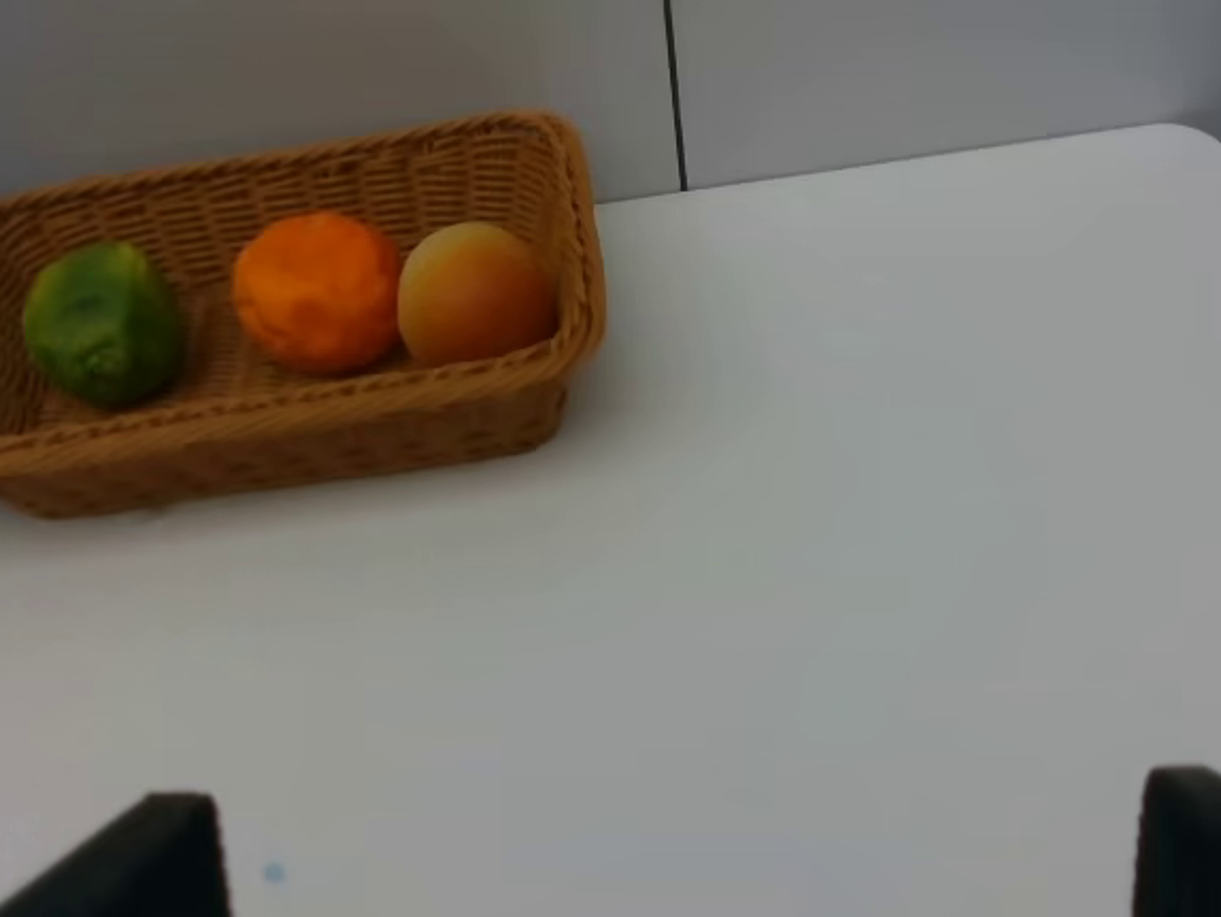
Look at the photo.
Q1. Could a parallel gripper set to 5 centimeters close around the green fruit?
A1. no

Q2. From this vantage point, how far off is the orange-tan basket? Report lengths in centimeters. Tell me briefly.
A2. The depth of the orange-tan basket is 50 centimeters.

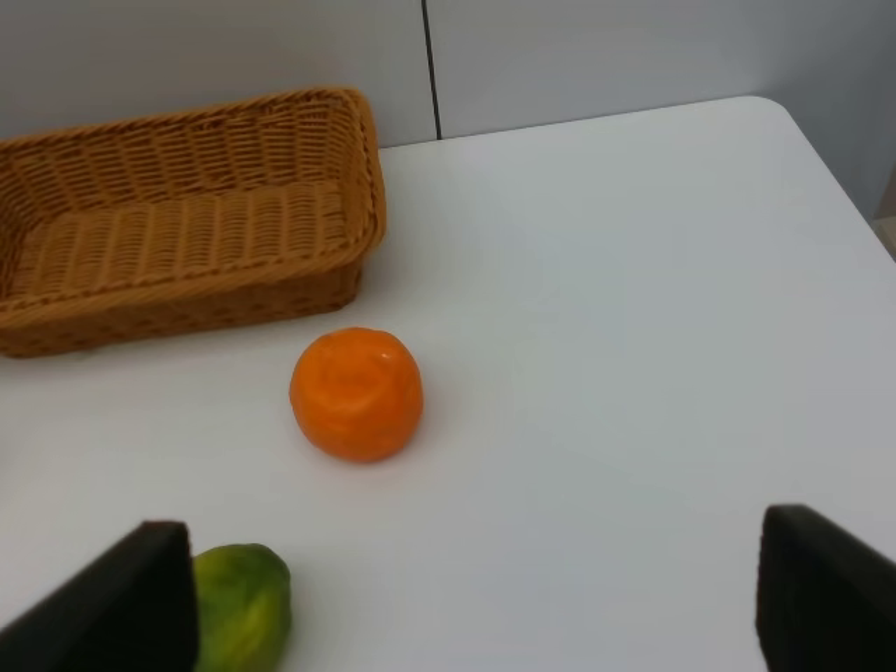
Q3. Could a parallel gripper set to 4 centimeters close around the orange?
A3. no

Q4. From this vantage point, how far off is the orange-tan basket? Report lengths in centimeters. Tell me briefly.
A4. The depth of the orange-tan basket is 51 centimeters.

